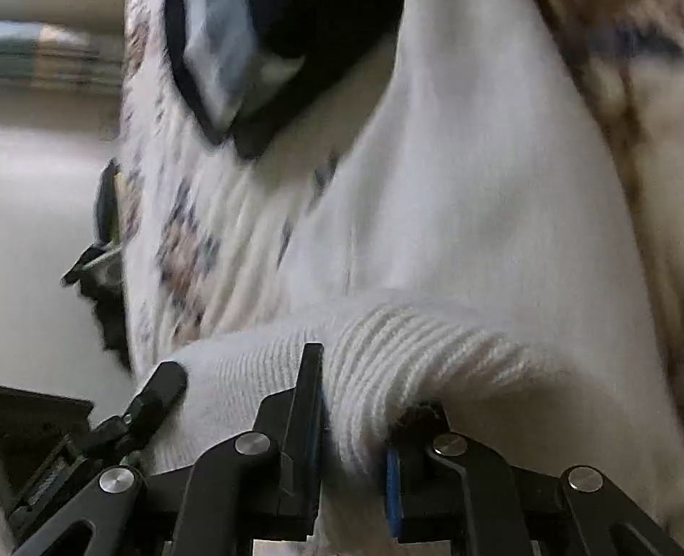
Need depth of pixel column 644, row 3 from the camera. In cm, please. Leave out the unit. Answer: 12.7
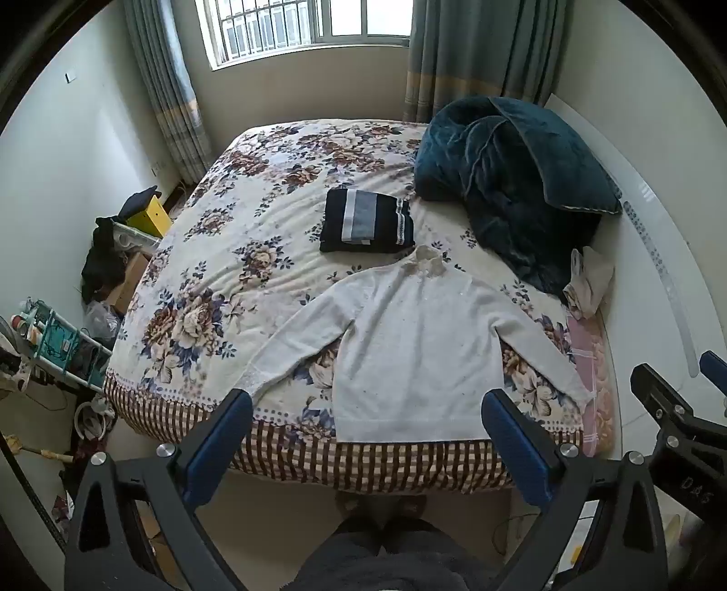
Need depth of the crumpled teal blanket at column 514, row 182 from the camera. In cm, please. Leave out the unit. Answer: 86.4
